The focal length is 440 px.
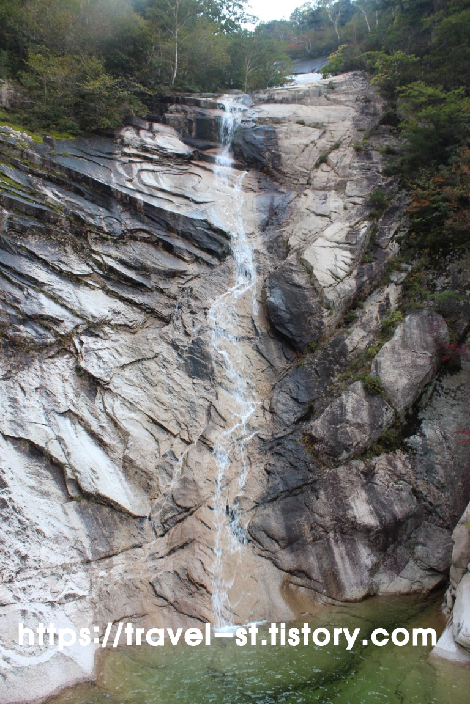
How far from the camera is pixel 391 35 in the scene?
2345cm

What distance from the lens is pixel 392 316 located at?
1417 cm

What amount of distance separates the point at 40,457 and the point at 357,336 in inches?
394

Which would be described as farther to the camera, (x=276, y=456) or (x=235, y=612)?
(x=276, y=456)

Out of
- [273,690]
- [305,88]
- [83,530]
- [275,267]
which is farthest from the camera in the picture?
[305,88]

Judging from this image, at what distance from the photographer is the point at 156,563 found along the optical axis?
35.4ft

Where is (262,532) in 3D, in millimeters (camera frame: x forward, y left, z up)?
(11633, -742, -4821)

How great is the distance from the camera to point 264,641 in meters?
9.69

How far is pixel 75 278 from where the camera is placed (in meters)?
13.7

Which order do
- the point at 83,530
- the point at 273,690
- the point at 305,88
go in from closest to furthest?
the point at 273,690 → the point at 83,530 → the point at 305,88

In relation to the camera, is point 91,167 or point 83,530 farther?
point 91,167

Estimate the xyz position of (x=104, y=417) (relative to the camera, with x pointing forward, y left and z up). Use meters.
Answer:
(11.94, 3.56, -1.78)

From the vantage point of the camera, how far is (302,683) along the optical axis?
327 inches

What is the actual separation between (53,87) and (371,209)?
46.5ft

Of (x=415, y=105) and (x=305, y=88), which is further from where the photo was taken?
(x=305, y=88)

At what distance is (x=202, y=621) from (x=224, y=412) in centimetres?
548

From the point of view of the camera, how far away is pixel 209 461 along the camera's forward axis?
1239cm

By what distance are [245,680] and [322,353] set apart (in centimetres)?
890

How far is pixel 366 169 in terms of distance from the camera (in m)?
18.8

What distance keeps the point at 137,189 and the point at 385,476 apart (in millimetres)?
13292

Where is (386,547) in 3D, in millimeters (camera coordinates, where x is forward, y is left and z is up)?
(11266, -3910, -5048)

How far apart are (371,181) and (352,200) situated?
148 cm

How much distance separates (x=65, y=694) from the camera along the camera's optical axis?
26.4 feet
